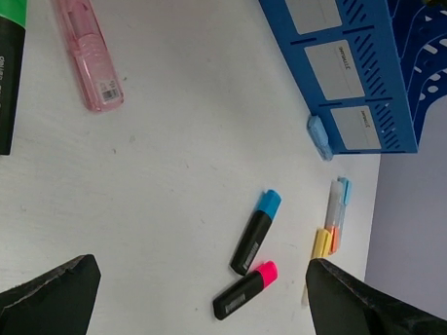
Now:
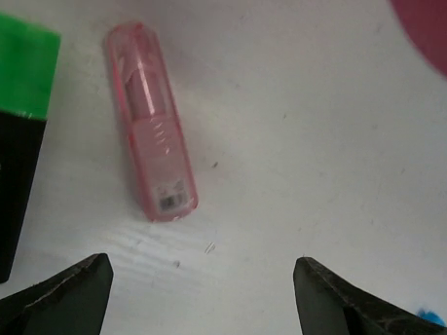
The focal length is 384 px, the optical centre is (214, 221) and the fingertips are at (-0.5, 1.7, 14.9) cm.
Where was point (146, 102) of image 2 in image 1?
[84, 25]
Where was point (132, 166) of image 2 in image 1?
[77, 73]
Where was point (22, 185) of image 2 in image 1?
[16, 74]
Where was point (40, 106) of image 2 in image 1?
[21, 18]
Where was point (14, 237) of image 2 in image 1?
[12, 116]
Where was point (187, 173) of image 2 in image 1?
[114, 77]
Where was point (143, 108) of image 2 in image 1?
[83, 29]
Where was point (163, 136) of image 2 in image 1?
[97, 49]
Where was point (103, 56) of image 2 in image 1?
out of view
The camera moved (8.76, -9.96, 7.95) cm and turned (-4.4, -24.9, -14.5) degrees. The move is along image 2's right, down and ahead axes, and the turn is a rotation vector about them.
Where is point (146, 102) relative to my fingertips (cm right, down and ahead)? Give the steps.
Same point in image 1: (84, 25)
Lens distortion: small
With the camera's turn undone = (84, 25) rotated by (4.4, 24.9, 14.5) degrees = (310, -15)
Disparity in x = 310 - 146 = 164 px
Pixels from centre = 310 - 214 = 96 px
Depth = (focal length · move right - pixels from centre · move ahead) / disparity = (384 · 8.76 - 96 · 7.95) / 164 = (3363.84 - 763.2) / 164 = 2600.64 / 164 = 15.9 cm
Right of the camera = (x - centre x) · depth / focal length = (146 - 214) · 15.9 / 384 = -2.8 cm
Down from the camera = (y - centre y) · depth / focal length = (102 - 221) · 15.9 / 384 = -4.9 cm
From the fingertips = (right, down, depth) - fingertips = (-2.8, -4.9, 15.9) - (-0.5, 1.7, 14.9) = (-2.3, -6.6, 1.0) cm
Is that point where the fingertips would close? no
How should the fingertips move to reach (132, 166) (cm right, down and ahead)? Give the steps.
Same point in image 1: (77, 73)
Lens distortion: small
With the camera's turn undone = (77, 73) rotated by (4.4, 24.9, 14.5) degrees = (291, 35)
Disparity in x = 291 - 132 = 159 px
Pixels from centre = 291 - 214 = 77 px
Depth = (focal length · move right - pixels from centre · move ahead) / disparity = (384 · 8.76 - 77 · 7.95) / 159 = (3363.84 - 612.15) / 159 = 2751.69 / 159 = 17.3 cm
Right of the camera = (x - centre x) · depth / focal length = (132 - 214) · 17.3 / 384 = -3.7 cm
Down from the camera = (y - centre y) · depth / focal length = (166 - 221) · 17.3 / 384 = -2.5 cm
From the fingertips = (right, down, depth) - fingertips = (-3.7, -2.5, 17.3) - (-0.5, 1.7, 14.9) = (-3.2, -4.2, 2.4) cm
Is that point where the fingertips would close? no
